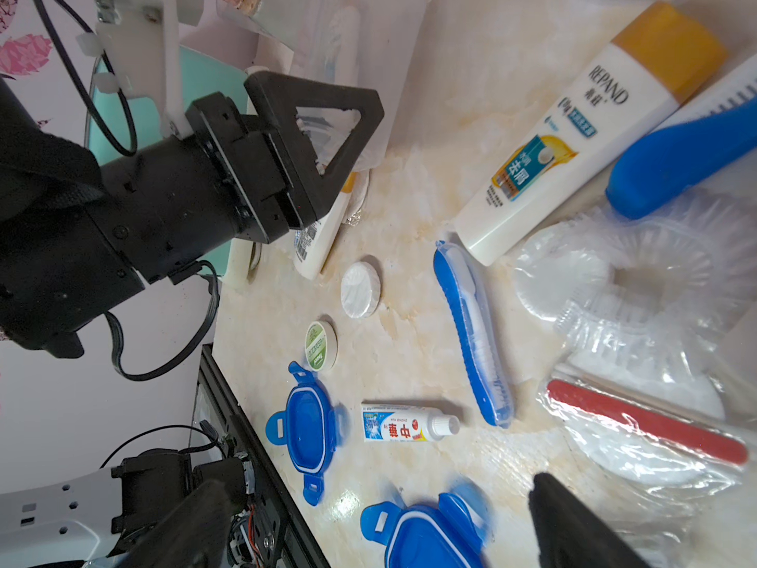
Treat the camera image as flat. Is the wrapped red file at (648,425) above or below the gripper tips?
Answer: Above.
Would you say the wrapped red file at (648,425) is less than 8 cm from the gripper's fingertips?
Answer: No.
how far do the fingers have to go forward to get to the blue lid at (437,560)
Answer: 70 mm.
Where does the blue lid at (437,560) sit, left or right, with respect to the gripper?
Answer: Right.
